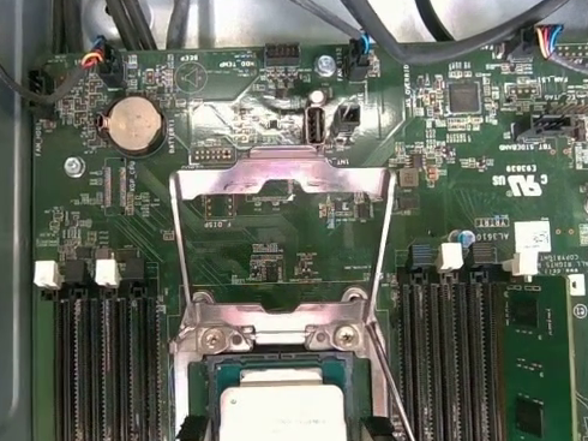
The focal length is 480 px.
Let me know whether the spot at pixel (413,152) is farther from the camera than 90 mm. Yes.
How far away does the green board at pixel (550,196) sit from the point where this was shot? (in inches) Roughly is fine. 7 in.
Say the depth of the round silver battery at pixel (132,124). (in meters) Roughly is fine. 0.17 m.
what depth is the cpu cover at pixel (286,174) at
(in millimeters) 177 mm.
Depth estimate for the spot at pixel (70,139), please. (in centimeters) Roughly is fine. 17 cm.
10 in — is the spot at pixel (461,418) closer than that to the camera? Yes.
